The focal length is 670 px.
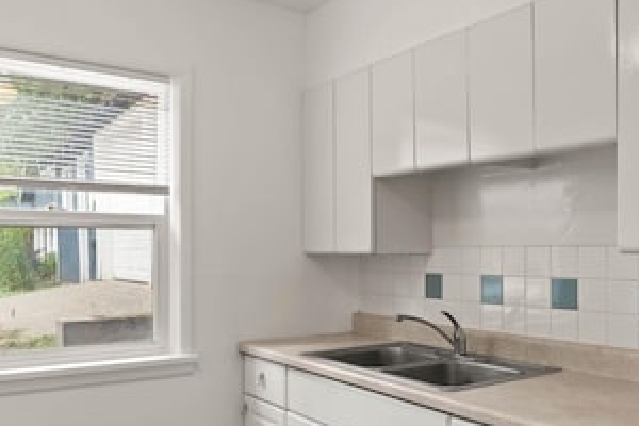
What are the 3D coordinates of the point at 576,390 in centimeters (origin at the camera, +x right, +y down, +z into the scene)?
(74, 52, 184)

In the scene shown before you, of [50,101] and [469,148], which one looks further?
[50,101]

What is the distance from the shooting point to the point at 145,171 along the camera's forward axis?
114 inches

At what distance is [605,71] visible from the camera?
5.87ft

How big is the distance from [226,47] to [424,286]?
137 cm

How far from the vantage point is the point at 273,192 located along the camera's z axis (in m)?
3.11

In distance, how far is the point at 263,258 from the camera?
3054 mm

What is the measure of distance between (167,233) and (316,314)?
2.61 feet

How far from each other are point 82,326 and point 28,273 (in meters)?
0.29

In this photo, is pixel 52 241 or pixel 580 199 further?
pixel 52 241

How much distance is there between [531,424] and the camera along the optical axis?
4.99ft

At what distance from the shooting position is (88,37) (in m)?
2.71

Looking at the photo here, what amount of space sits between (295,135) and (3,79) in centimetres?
122

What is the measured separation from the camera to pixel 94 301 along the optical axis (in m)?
2.76

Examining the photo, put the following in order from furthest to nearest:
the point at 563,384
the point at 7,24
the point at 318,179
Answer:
the point at 318,179 > the point at 7,24 > the point at 563,384

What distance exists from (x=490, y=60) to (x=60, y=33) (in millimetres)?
1616

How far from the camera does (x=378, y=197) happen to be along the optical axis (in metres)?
2.73

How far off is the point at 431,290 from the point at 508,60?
1.10 metres

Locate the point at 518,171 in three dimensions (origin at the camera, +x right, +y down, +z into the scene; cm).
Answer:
(75, -15, 245)

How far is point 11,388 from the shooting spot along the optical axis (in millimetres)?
2476

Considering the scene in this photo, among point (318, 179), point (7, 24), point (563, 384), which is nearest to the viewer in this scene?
point (563, 384)

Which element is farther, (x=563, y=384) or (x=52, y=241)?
(x=52, y=241)

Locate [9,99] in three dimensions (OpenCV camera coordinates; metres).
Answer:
(-1.14, -0.41, 2.61)
